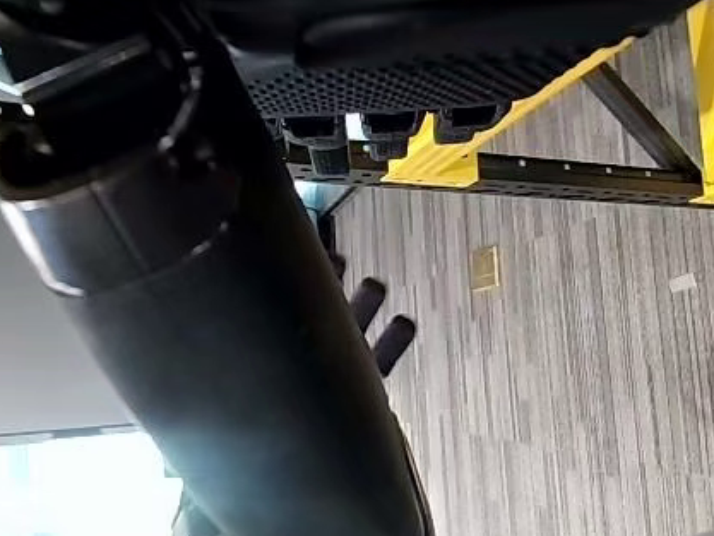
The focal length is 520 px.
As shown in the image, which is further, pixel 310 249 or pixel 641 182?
pixel 641 182

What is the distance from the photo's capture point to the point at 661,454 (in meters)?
0.879

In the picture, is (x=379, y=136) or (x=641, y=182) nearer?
(x=379, y=136)

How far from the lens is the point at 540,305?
3.802 feet

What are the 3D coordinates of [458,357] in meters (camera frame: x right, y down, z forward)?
(0.283, 0.252, 1.455)

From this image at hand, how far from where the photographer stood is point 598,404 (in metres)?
1.002

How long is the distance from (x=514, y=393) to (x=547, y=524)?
11.45 inches

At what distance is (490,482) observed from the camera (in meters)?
1.288

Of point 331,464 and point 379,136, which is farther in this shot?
point 379,136

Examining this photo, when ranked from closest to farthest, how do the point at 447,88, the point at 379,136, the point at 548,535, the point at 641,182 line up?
the point at 447,88, the point at 379,136, the point at 641,182, the point at 548,535

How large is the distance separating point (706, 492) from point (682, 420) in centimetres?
11.2

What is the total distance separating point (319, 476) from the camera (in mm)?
66

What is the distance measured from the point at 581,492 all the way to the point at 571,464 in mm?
54

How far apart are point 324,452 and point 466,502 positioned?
1.473 m

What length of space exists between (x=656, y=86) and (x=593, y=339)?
0.461m

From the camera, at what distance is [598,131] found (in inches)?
40.83

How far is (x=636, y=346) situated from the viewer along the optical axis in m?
0.933

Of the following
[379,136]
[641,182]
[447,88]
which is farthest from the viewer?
[641,182]

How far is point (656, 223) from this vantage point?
910 mm

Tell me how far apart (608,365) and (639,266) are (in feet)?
0.642

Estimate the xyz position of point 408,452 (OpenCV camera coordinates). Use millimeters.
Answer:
(8, 30, 83)

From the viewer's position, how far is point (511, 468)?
1.224 m

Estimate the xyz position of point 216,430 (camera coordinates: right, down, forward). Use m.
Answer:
(-0.017, 0.020, 0.061)
